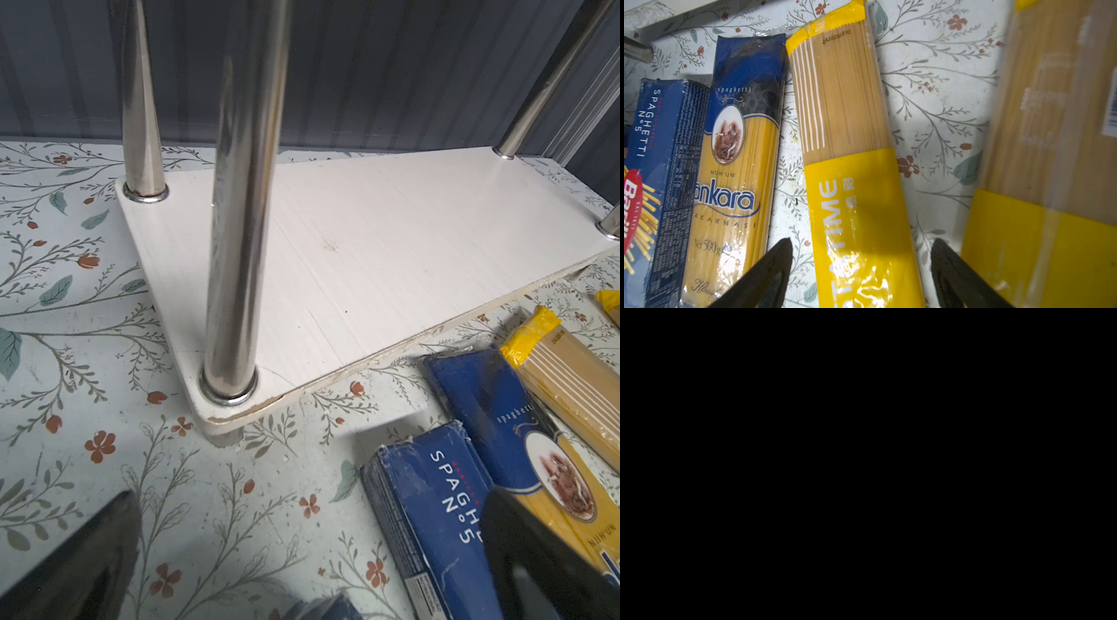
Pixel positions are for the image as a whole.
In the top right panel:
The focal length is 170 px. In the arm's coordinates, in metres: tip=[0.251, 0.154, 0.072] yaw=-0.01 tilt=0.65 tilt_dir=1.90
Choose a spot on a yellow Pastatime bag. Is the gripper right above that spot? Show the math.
Yellow Pastatime bag: pixel (850, 186)
Spot straight below the gripper: (871, 229)
Gap right in the image ≈ -0.016 m
Gap up in the image ≈ 0.029 m
Image right, in the arm's axes = (cos(yaw), sin(yaw)) = (cos(-0.01), sin(-0.01)) = (1.000, -0.010)
Image up, in the arm's axes = (-sin(yaw), cos(yaw)) = (0.010, 1.000)
Move = gap right × image right + gap up × image up = -0.016 × (1.000, -0.010) + 0.029 × (0.010, 1.000) = (-0.016, 0.029) m
Goal = tip + move = (0.251, 0.154) + (-0.016, 0.029) = (0.235, 0.183) m
Distance to move = √((-0.016)² + 0.029²) = 0.033 m
Lined up (within 0.02 m)? 0.033 ≥ 0.02, so no
